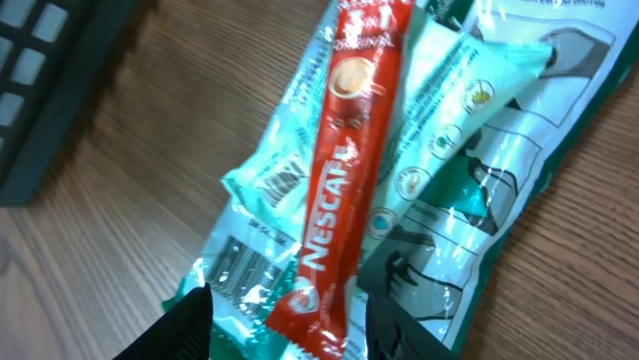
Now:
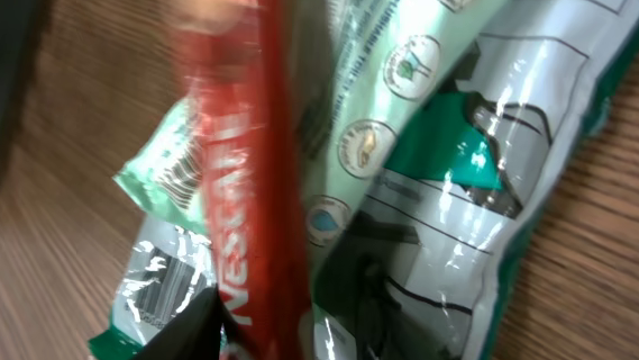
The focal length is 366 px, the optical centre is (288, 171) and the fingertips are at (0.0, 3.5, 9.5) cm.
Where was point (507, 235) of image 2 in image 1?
[487, 245]
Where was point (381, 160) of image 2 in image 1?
[420, 191]
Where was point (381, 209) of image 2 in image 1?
[409, 223]
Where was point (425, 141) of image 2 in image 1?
[443, 183]
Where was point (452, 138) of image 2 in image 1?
[460, 184]
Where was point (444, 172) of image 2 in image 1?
[453, 204]
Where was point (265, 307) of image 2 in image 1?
[336, 261]
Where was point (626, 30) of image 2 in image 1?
[562, 137]
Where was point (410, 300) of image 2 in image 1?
[424, 281]
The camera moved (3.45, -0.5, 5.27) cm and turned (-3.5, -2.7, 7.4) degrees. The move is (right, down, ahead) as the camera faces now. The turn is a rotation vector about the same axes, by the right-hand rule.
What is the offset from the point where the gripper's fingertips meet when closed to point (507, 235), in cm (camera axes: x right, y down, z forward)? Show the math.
Same point in image 1: (487, 245)
Lens distortion: small
Corrected for the turn = (487, 245) rotated by (3.5, 2.7, -7.4) degrees = (515, 196)
Shift in y = 196 - 235 = -39 px
Pixels from centre = 196 - 171 = 25 px
Depth = (focal length * move down - pixels from centre * move ahead) / shift = (366 * (-0.5) - 25 * 5.27) / (-39) = (-183 - 131.75) / (-39) = -314.75 / (-39) = 8.1 cm
Right of the camera = (x - centre x) * depth / focal length = (507 - 288) * 8.1 / 366 = 4.8 cm
Down from the camera = (y - centre y) * depth / focal length = (235 - 171) * 8.1 / 366 = 1.4 cm
Offset = (right, down, depth) - fingertips = (4.8, 1.4, 8.1) - (0.0, 3.5, 9.5) = (4.8, -2.1, -1.4) cm
If I closed now, would that point be between the fingertips? no
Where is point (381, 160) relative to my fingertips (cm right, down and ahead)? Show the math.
Same point in image 1: (420, 191)
Lens distortion: small
Corrected for the turn = (420, 191) rotated by (3.5, 2.7, -7.4) degrees = (440, 150)
Shift in x = 440 - 381 = 59 px
Pixels from centre = 440 - 288 = 152 px
Depth = (focal length * move right - pixels from centre * move ahead) / shift = (366 * 3.45 - 152 * 5.27) / 59 = (1262.7 - 801.04) / 59 = 461.66 / 59 = 7.8 cm
Right of the camera = (x - centre x) * depth / focal length = (381 - 288) * 7.8 / 366 = 2.0 cm
Down from the camera = (y - centre y) * depth / focal length = (160 - 171) * 7.8 / 366 = -0.2 cm
Offset = (right, down, depth) - fingertips = (2.0, -0.2, 7.8) - (0.0, 3.5, 9.5) = (2.0, -3.7, -1.7) cm
If I closed now, would that point be between the fingertips? no
